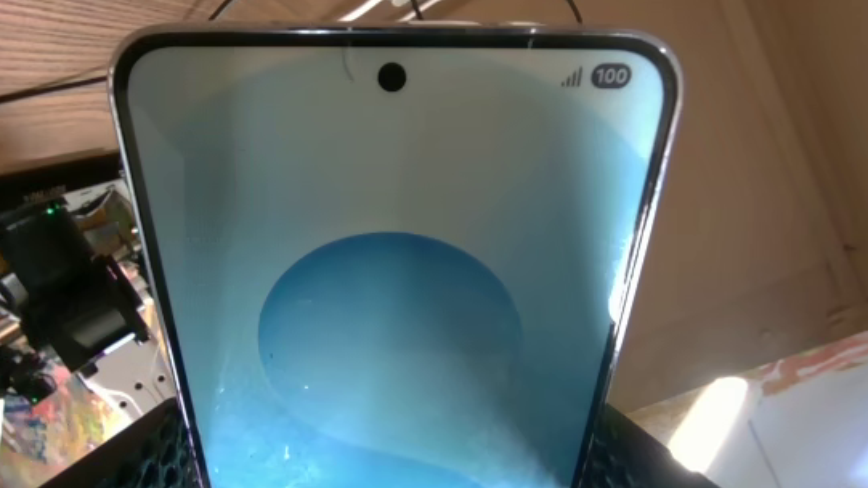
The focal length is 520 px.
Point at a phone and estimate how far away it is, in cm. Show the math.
Location: (397, 177)
Edges: (151, 277), (636, 277)
Size in pixels = 636 - 151 = 485 px
Real size: about 7.2 cm
Distance from the camera = focal length * real size / size in pixels = 520 * 7.2 / 485 = 7.7 cm
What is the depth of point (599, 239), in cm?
7.4
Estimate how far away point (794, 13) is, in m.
0.667
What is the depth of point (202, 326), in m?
0.082
